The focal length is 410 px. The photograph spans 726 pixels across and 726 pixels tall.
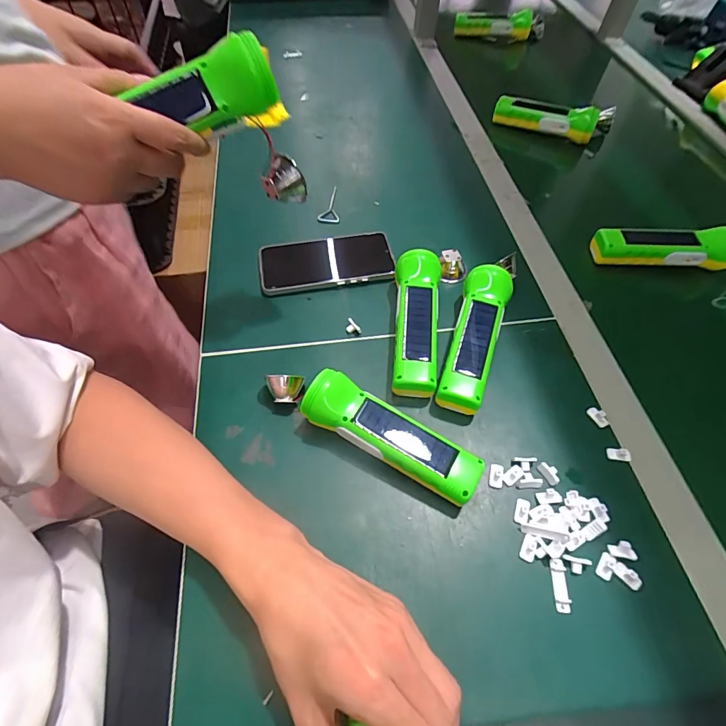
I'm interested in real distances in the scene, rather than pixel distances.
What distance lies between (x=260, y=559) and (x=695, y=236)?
624 millimetres

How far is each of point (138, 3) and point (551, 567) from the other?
1333 mm

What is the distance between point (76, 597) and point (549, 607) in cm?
40.8

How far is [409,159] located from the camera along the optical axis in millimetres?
721

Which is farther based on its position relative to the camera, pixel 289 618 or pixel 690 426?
pixel 690 426

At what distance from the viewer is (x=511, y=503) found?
14.15 inches

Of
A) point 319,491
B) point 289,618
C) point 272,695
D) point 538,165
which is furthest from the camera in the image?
point 538,165

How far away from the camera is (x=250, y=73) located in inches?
11.98

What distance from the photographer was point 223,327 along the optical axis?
0.46 m

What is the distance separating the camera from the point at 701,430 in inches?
27.08

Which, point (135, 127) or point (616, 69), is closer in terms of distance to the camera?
point (135, 127)

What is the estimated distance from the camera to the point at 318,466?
37.5 centimetres

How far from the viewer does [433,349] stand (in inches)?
15.81

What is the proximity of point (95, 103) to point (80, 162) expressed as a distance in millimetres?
37

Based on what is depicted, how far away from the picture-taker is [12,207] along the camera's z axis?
0.960 ft

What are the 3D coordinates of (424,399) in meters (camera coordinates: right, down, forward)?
(0.061, 0.036, 0.413)

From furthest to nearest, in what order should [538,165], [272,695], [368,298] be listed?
[538,165]
[368,298]
[272,695]

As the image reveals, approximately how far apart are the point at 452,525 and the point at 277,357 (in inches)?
9.44

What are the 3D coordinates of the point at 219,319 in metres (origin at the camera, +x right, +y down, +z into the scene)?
(-0.160, -0.049, 0.464)

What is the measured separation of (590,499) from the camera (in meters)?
0.36

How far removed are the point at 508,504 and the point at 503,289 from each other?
8.55 inches

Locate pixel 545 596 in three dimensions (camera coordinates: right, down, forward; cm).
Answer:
(14.1, 18.1, 32.1)

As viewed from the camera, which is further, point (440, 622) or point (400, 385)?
point (400, 385)
